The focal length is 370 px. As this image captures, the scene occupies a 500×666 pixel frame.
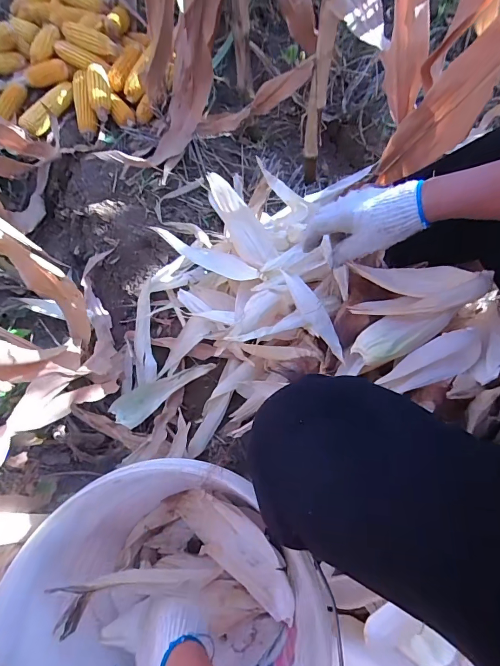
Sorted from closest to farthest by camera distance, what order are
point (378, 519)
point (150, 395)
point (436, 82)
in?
point (378, 519)
point (436, 82)
point (150, 395)

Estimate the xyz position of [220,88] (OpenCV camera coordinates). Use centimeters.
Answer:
(-9.1, -76.8, 116.5)

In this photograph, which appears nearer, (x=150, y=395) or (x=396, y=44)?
(x=396, y=44)

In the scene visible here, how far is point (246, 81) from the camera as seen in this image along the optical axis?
92.6cm

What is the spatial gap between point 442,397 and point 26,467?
2.032 feet

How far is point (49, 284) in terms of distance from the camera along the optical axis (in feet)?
1.916

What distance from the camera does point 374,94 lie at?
855 mm

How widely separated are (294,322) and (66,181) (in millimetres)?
828

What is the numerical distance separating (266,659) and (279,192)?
2.453ft

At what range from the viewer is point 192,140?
0.979 metres

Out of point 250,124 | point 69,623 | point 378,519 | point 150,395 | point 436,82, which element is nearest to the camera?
point 378,519

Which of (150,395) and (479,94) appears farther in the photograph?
(150,395)

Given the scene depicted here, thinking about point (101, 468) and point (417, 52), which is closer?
point (417, 52)

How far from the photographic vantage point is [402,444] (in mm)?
312

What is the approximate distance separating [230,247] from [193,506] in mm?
443

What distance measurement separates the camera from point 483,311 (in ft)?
1.800

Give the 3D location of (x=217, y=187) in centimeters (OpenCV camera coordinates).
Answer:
(-5.2, -23.2, 59.4)

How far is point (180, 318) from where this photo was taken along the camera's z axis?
79.4 centimetres

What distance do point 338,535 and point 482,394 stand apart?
0.286m

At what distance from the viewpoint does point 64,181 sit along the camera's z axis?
1.018 m

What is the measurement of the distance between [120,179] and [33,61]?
0.520 metres

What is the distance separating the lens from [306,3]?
81.1 centimetres

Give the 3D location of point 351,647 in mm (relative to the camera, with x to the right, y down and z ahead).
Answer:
(136, 421, 498)
